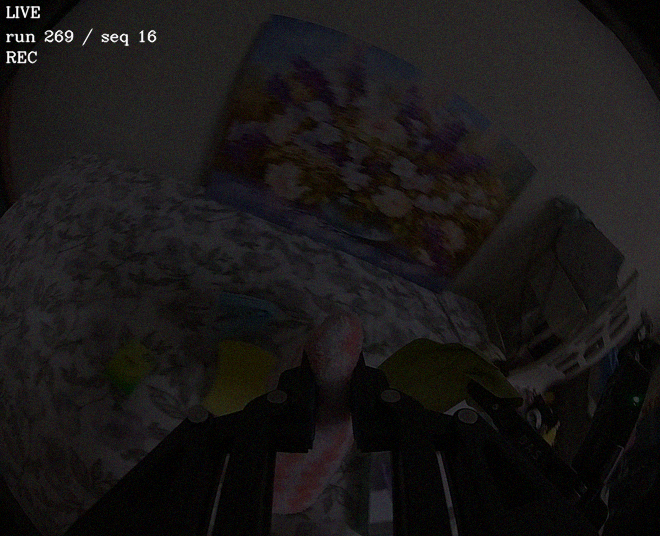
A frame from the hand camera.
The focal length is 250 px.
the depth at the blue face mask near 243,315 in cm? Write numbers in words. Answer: Thirty centimetres.
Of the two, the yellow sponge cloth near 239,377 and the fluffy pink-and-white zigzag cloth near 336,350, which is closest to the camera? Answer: The fluffy pink-and-white zigzag cloth.
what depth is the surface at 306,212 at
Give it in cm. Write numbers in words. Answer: Forty-eight centimetres.
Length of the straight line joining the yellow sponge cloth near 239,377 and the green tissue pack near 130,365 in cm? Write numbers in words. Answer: Fourteen centimetres.
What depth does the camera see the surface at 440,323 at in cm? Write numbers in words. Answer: Fifty-three centimetres.
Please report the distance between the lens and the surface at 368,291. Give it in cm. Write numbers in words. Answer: Forty-nine centimetres.
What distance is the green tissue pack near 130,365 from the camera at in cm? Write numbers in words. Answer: Twenty-one centimetres.
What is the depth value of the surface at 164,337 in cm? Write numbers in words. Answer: Twenty-eight centimetres.
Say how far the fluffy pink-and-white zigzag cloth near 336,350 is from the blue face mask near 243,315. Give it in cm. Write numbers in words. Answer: Twenty-three centimetres.
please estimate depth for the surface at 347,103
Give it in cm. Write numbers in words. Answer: Thirty-four centimetres.
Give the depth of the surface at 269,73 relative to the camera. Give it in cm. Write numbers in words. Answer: Thirty-one centimetres.
